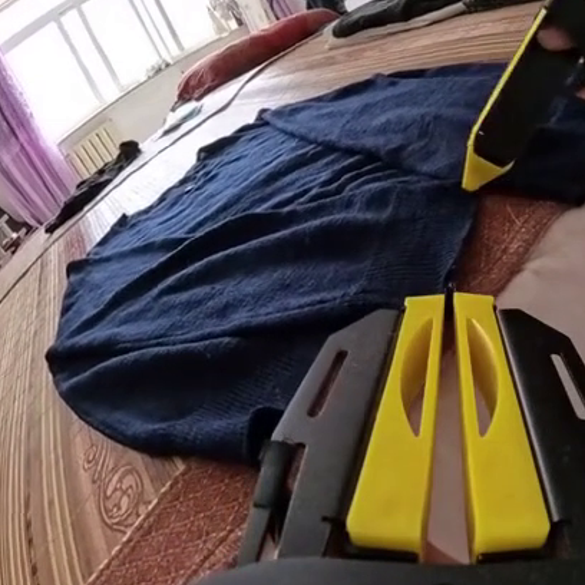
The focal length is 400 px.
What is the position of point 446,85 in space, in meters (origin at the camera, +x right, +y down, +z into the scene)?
(0.189, -0.283, 0.478)

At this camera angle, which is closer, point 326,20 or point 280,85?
point 280,85

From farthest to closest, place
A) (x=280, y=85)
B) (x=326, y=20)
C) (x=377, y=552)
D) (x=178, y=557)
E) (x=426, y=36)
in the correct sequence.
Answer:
(x=326, y=20) → (x=280, y=85) → (x=426, y=36) → (x=178, y=557) → (x=377, y=552)

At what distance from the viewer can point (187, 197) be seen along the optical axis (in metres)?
0.75

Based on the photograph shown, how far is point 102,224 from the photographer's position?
1.04 meters

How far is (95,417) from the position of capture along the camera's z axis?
351 mm

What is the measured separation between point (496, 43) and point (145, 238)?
632mm

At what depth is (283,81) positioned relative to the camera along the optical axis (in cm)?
110.3

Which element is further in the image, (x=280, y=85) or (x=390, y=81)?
(x=280, y=85)

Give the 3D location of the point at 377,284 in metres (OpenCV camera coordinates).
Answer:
(0.057, -0.006, 0.271)

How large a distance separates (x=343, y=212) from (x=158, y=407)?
0.748 feet

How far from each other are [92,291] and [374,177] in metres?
0.46

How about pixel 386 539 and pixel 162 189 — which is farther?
pixel 162 189

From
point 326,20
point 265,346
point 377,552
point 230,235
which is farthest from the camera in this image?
point 326,20

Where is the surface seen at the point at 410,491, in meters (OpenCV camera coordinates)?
(0.019, 0.036, 0.067)

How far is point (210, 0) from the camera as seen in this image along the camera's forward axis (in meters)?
4.72

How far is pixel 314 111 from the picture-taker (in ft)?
2.33

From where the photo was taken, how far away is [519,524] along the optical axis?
0.06 m

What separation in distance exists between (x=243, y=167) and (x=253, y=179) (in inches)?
4.92

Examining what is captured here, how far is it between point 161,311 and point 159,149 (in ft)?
3.92

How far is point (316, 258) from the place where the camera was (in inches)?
13.30

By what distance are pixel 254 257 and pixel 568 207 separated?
0.905ft

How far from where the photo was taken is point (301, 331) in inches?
10.83
